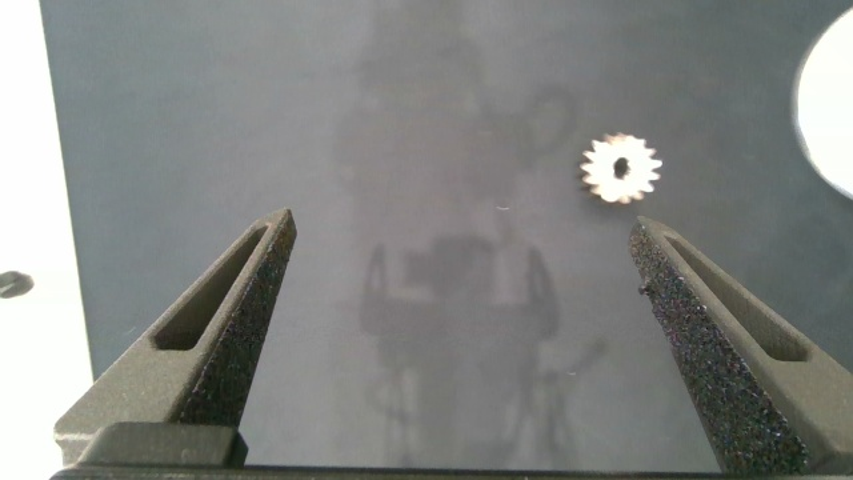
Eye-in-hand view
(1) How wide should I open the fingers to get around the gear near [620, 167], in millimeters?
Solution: About 44mm.
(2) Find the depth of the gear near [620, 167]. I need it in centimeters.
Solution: About 27.2cm.
